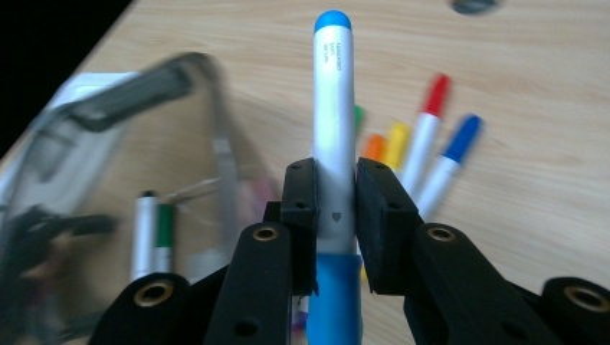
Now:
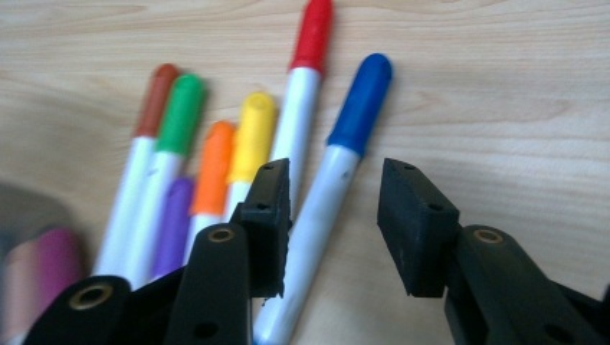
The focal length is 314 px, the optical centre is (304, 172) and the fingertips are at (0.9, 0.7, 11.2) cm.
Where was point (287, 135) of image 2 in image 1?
[415, 149]
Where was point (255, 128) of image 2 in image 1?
[398, 141]
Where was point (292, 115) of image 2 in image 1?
[420, 139]
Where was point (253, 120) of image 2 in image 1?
[398, 136]
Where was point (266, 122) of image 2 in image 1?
[404, 140]
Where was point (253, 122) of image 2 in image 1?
[398, 138]
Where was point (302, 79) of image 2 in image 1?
[428, 120]
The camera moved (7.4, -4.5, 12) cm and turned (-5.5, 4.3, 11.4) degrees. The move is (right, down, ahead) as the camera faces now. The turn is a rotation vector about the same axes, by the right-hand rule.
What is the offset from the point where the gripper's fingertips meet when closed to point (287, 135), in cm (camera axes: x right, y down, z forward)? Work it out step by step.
Same point in image 1: (415, 149)
Lens distortion: small
With the camera's turn undone = (415, 149) rotated by (5.5, -4.3, -11.4) degrees = (381, 100)
Disparity in x = 381 − 287 = 94 px
Pixels from centre = 381 − 304 = 77 px
Depth = (focal length × move right − pixels from centre × move ahead) / disparity = (314 × 7.4 − 77 × 12) / 94 = (2323.6 − 924) / 94 = 1399.6 / 94 = 14.9 cm
Right of the camera = (x − centre x) × depth / focal length = (287 − 304) × 14.9 / 314 = -0.8 cm
Down from the camera = (y − centre y) × depth / focal length = (135 − 172) × 14.9 / 314 = -1.8 cm
From the fingertips = (right, down, depth) − fingertips = (-0.8, -1.8, 14.9) − (0.9, 0.7, 11.2) = (-1.7, -2.5, 3.7) cm
If I closed now, would that point be between the fingertips? no
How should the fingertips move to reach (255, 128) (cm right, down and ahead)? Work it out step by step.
Same point in image 1: (398, 141)
Lens distortion: small
With the camera's turn undone = (398, 141) rotated by (5.5, -4.3, -11.4) degrees = (363, 95)
Disparity in x = 363 − 255 = 108 px
Pixels from centre = 363 − 304 = 59 px
Depth = (focal length × move right − pixels from centre × move ahead) / disparity = (314 × 7.4 − 59 × 12) / 108 = (2323.6 − 708) / 108 = 1615.6 / 108 = 15.0 cm
Right of the camera = (x − centre x) × depth / focal length = (255 − 304) × 15.0 / 314 = -2.3 cm
Down from the camera = (y − centre y) × depth / focal length = (128 − 172) × 15.0 / 314 = -2.1 cm
From the fingertips = (right, down, depth) − fingertips = (-2.3, -2.1, 15.0) − (0.9, 0.7, 11.2) = (-3.2, -2.8, 3.8) cm
If I closed now, would that point be between the fingertips? no
